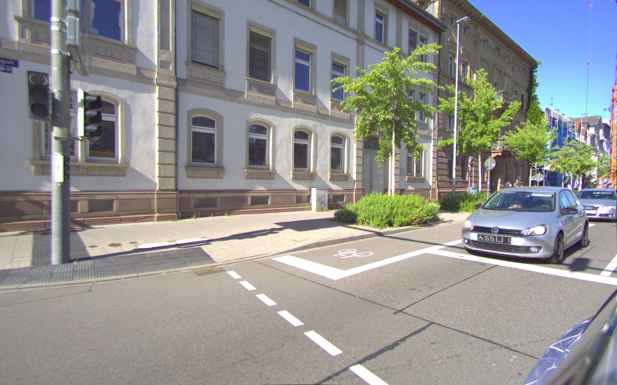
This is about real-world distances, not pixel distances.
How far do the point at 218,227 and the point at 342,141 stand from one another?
30.7 ft

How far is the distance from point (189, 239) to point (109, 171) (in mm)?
4127

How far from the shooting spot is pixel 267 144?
45.8 feet

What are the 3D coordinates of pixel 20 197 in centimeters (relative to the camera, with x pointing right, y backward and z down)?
(-761, -855, 22)

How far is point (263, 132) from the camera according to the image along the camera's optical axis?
45.4ft

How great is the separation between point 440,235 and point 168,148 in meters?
9.19

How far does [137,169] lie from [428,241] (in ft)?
30.0

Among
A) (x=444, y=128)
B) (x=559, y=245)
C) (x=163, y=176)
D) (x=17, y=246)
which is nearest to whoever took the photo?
(x=559, y=245)

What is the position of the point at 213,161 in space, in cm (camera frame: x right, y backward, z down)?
(-356, -1247, -103)

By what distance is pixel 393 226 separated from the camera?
10996 millimetres

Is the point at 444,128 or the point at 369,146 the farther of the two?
the point at 444,128

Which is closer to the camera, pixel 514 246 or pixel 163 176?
pixel 514 246

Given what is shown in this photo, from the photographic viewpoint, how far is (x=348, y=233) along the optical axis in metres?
9.09

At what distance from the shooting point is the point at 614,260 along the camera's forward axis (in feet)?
20.5

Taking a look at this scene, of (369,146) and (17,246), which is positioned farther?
(369,146)

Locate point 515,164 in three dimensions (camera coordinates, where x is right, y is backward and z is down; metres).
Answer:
(21.76, -32.90, -2.45)

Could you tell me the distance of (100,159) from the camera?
9916mm

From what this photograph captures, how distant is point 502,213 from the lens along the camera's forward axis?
6668 millimetres

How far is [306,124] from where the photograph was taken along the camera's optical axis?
15.1 m

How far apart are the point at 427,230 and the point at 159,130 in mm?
9483

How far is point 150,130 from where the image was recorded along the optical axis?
34.8ft

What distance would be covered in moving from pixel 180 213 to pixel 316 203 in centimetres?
627

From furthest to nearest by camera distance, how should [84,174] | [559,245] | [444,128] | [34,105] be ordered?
[444,128] → [84,174] → [559,245] → [34,105]
